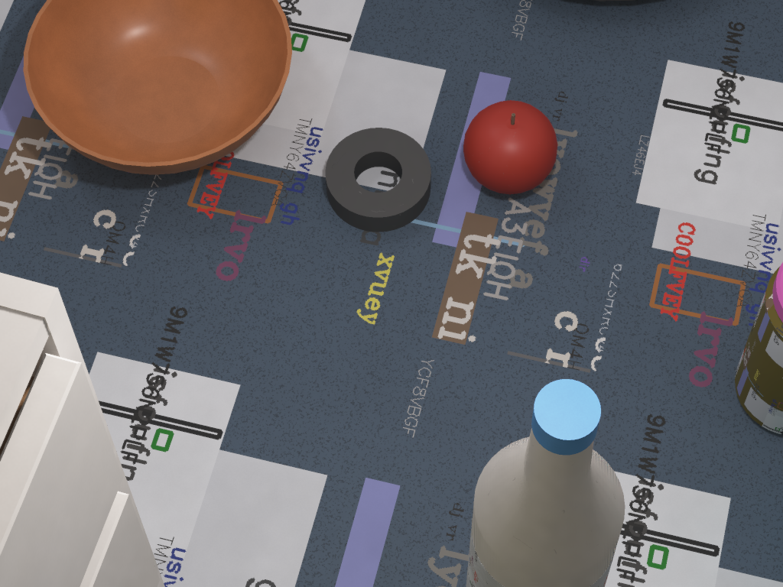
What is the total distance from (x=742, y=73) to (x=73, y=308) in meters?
0.487

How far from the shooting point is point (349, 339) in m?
1.161

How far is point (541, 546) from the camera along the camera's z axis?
879 millimetres

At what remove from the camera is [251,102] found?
1.232 metres

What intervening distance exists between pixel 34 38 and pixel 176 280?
0.191 metres

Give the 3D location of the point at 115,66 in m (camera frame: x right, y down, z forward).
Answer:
(-0.192, -0.158, 1.256)

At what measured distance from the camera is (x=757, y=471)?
1.117 m

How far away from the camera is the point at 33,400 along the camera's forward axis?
0.548 metres

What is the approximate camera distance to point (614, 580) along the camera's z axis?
1084 millimetres

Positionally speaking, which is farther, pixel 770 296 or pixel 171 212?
pixel 171 212

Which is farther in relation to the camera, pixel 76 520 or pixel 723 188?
pixel 723 188

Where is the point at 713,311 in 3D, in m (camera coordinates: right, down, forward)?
(0.209, 0.012, 1.169)

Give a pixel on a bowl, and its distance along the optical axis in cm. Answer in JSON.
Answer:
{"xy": [157, 77], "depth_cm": 125.4}

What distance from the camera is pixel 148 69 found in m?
1.257

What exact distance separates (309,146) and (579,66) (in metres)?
0.199

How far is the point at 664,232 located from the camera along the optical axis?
47.13 inches

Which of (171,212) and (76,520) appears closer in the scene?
(76,520)

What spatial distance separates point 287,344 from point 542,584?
31.5cm
